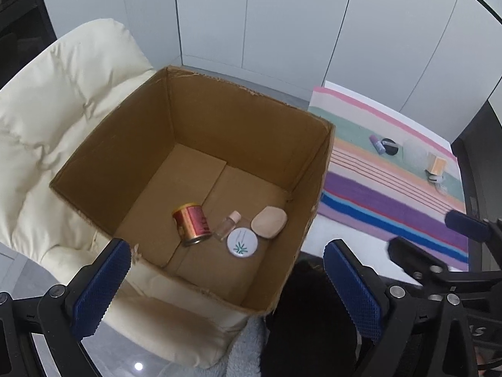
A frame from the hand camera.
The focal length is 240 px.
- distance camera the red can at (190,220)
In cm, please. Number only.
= 39.2
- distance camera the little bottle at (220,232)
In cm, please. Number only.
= 42.4
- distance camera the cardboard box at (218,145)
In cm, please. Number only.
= 48.2
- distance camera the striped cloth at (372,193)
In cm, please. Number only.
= 44.9
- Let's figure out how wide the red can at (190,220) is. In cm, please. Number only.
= 5.3
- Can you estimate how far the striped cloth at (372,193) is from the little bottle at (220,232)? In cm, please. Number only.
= 34.5
